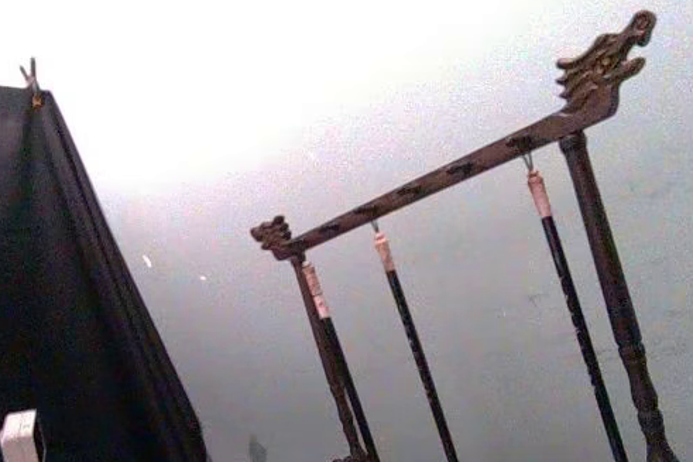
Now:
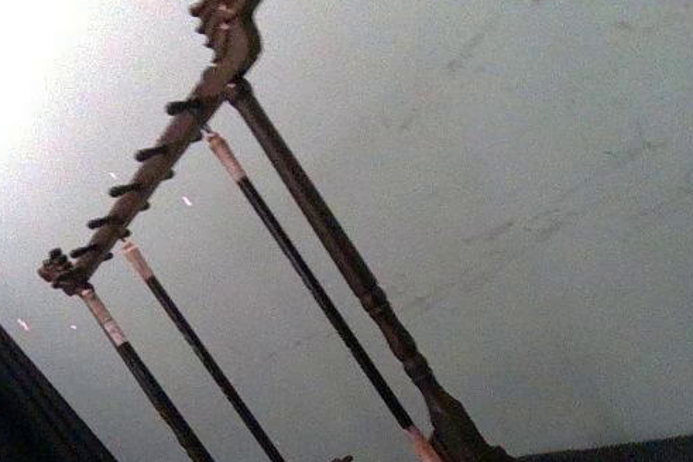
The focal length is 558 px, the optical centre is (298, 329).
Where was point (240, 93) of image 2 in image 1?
[576, 144]
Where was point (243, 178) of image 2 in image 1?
[548, 217]
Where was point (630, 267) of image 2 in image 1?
out of view
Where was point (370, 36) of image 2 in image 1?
[650, 108]
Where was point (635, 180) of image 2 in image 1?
out of view
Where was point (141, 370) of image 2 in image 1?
[332, 346]
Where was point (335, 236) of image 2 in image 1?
[619, 288]
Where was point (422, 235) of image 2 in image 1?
hidden
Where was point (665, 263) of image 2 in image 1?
out of view
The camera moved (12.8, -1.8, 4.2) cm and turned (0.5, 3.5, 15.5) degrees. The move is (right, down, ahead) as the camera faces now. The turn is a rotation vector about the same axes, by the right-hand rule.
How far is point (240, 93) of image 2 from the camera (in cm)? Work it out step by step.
Same point in image 1: (576, 144)
Lens distortion: small
Without the rotation = (576, 144) rotated by (-0.5, -3.5, -15.5) degrees = (478, 93)
Shift in x = 478 - 240 = 238 px
Pixels from centre = 478 - 298 = 180 px
Depth = (focal length · move right - pixels from centre · move ahead) / shift = (558 · 12.8 - 180 · 4.2) / 238 = (7142.4 - 756) / 238 = 6386.4 / 238 = 26.8 cm
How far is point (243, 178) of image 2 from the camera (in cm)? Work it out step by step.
Same point in image 1: (548, 217)
Lens distortion: small
Without the rotation = (548, 217) rotated by (-0.5, -3.5, -15.5) degrees = (471, 168)
Shift in x = 471 - 243 = 228 px
Pixels from centre = 471 - 298 = 173 px
Depth = (focal length · move right - pixels from centre · move ahead) / shift = (558 · 12.8 - 173 · 4.2) / 228 = (7142.4 - 726.6) / 228 = 6415.8 / 228 = 28.1 cm
